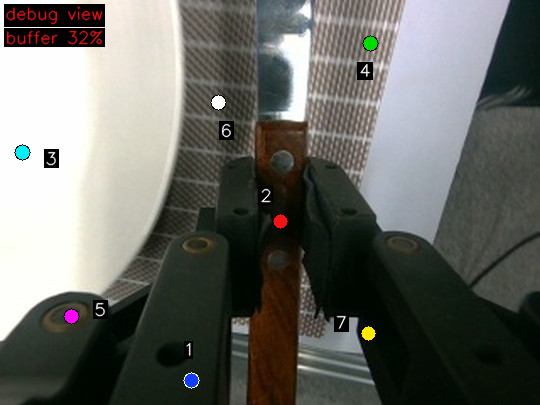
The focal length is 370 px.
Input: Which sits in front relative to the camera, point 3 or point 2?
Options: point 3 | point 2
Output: point 2
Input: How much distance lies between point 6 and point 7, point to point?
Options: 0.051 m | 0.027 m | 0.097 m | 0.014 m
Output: 0.097 m
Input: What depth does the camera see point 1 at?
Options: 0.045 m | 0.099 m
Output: 0.045 m
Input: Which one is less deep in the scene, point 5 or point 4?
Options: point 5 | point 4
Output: point 5
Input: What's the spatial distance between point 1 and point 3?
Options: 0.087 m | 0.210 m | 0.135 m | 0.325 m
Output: 0.135 m
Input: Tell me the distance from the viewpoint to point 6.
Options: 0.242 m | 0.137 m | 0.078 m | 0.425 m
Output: 0.137 m
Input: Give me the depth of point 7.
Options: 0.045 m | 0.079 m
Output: 0.079 m
